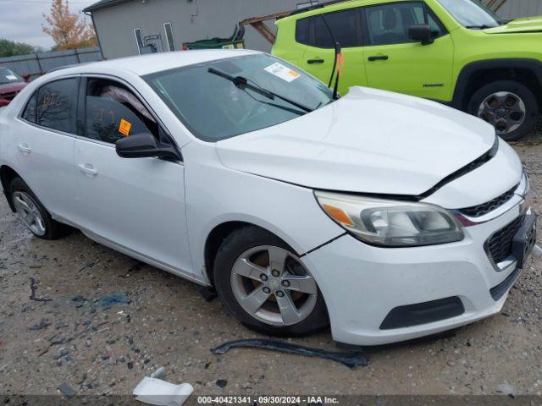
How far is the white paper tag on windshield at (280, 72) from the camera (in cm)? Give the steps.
Edge pixels: (269, 65), (297, 79)
Physical span ~ 24.2 cm
Apparent span = sqrt((297 - 269)**2 + (79 - 65)**2) = 31 px
Focal length ~ 450 px
Depth = focal length * physical span / apparent span = 450 * 24.2 / 31 = 351.3 cm
